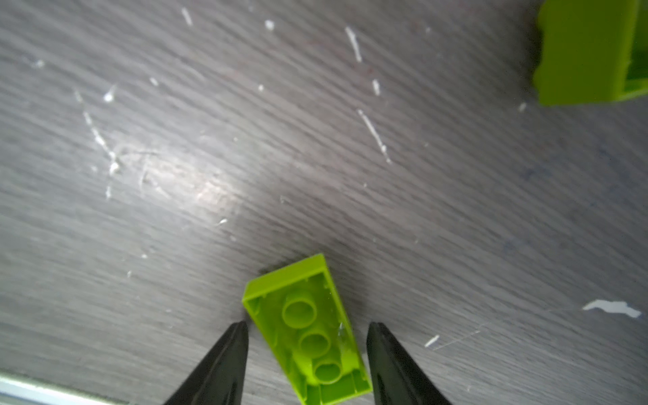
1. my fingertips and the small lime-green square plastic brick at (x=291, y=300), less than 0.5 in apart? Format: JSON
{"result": false}
